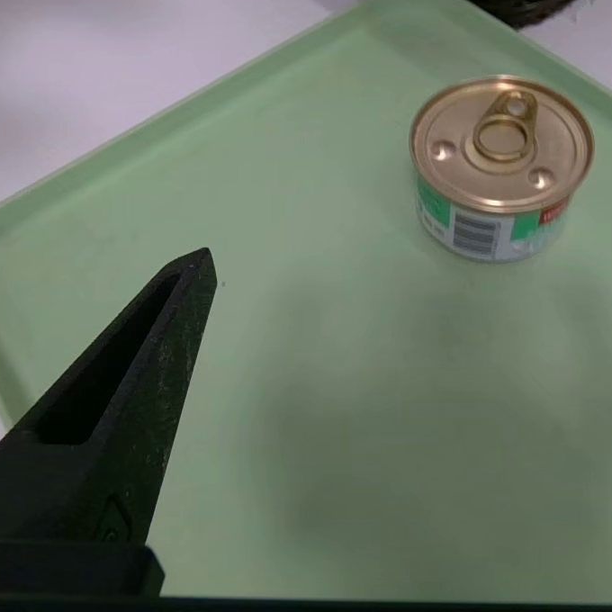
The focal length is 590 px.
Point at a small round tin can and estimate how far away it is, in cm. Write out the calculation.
Location: (502, 136)
Endpoints: (450, 248), (531, 81)
Span in pixels = √((531 - 450)² + (248 - 81)²) = 186 px
Actual span ≈ 7.3 cm
Distance = focal length × actual span / span in pixels = 590 × 7.3 / 186 = 23.2 cm
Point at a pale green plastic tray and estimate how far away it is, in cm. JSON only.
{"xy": [446, 446], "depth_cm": 19.4}
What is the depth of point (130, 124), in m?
0.283
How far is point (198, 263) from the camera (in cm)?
10.9
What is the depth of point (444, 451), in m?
0.193
